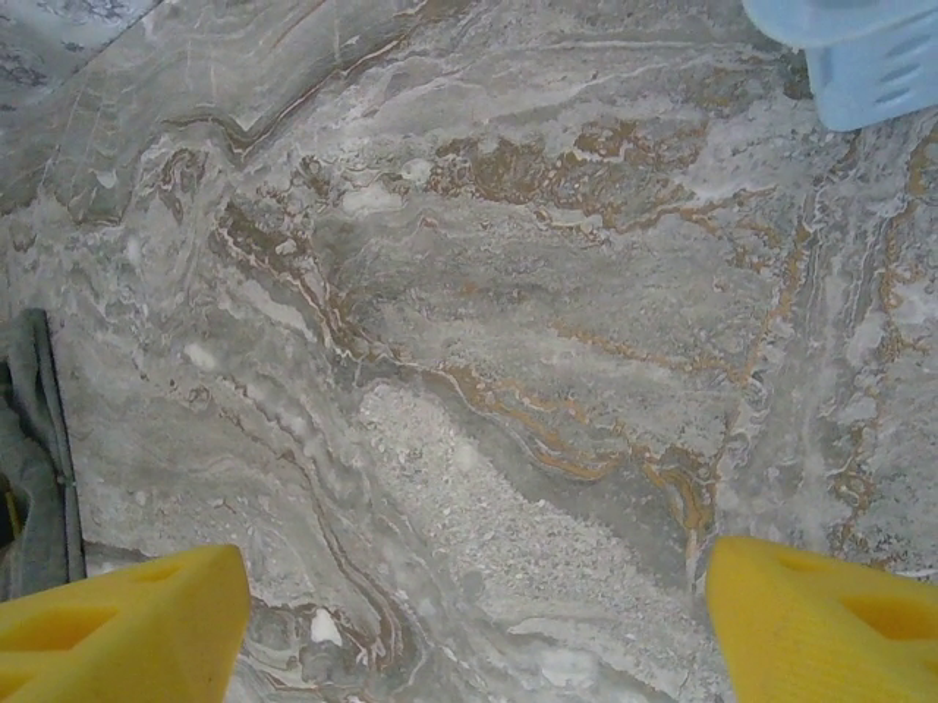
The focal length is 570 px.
**how far is the hand from the light blue plastic basket at (865, 59) at the finger tips
In meters, please.**
The gap is 0.141 meters.

